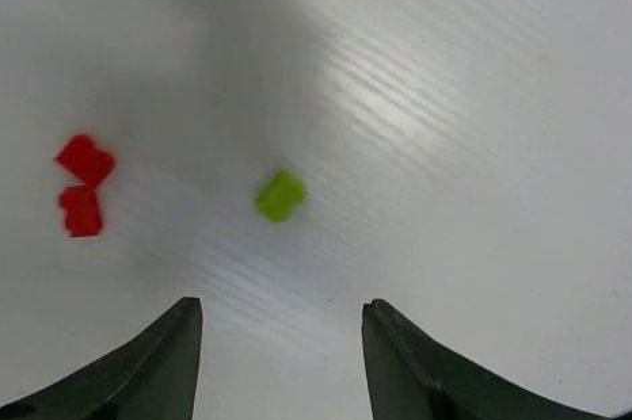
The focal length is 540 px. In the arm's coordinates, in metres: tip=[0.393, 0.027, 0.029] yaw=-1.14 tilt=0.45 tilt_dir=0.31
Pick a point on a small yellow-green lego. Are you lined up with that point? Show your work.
Small yellow-green lego: at (281, 195)
Spot straight below the gripper: (273, 238)
Error right in the picture ~ 0.003 m
Error up in the picture ~ 0.018 m
Picture right, in the arm's axes = (cos(yaw), sin(yaw)) = (cos(-1.14), sin(-1.14)) = (0.418, -0.909)
Picture up, in the arm's axes = (-sin(yaw), cos(yaw)) = (0.909, 0.418)
Move = error right * picture right + error up * picture up = 0.003 * (0.418, -0.909) + 0.018 * (0.909, 0.418) = (0.018, 0.005) m
Target = tip + move = (0.393, 0.027) + (0.018, 0.005) = (0.411, 0.032) m
Length of the move = sqrt(0.018**2 + 0.005**2) = 0.019 m
Lined up (within 0.02 m)? 0.019 < 0.02, so yes
